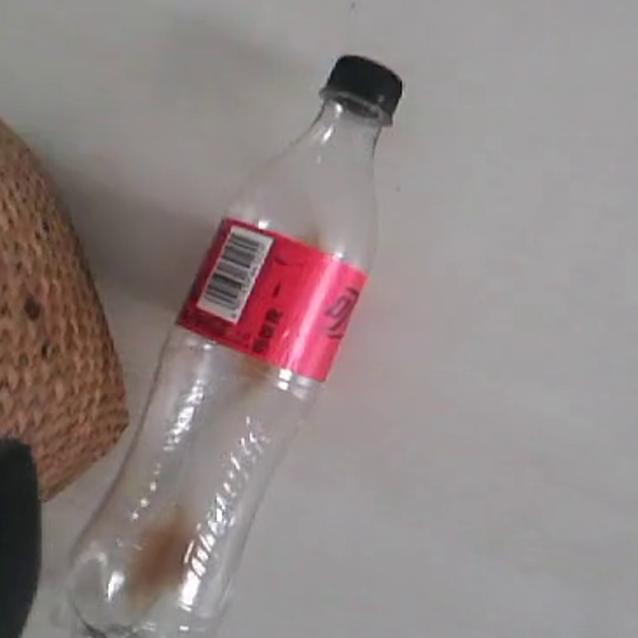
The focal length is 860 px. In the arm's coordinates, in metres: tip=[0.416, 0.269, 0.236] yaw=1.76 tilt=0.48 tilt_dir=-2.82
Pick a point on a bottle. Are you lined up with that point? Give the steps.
Bottle: pixel (252, 346)
Going straight down, the gripper lands at: (399, 413)
Offset right in the picture ≈ -0.051 m
Offset up in the picture ≈ 0.026 m
Picture right, in the arm's axes = (cos(yaw), sin(yaw)) = (cos(1.76), sin(1.76)) = (-0.188, 0.982)
Picture up, in the arm's axes = (-sin(yaw), cos(yaw)) = (-0.982, -0.188)
Move = offset right × picture right + offset up × picture up = -0.051 × (-0.188, 0.982) + 0.026 × (-0.982, -0.188) = (-0.016, -0.055) m
Goal = tip + move = (0.416, 0.269) + (-0.016, -0.055) = (0.400, 0.214) m
Distance to move = √((-0.016)² + (-0.055)²) = 0.057 m
Lined up (within 0.02 m)? 0.057 ≥ 0.02, so no
